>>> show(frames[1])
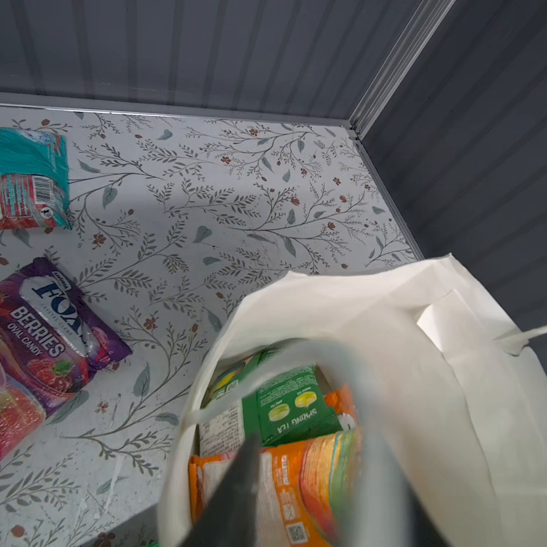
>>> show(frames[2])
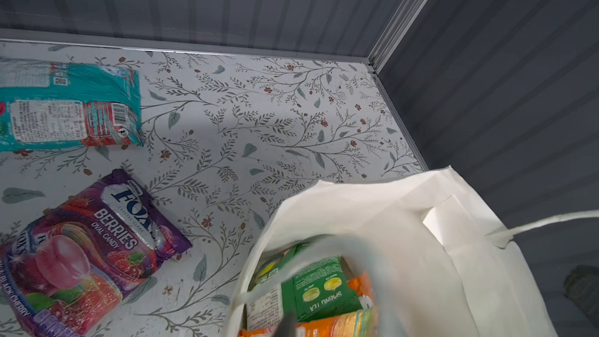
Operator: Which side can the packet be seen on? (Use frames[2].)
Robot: Left.
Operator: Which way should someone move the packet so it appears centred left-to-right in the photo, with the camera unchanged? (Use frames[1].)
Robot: Right.
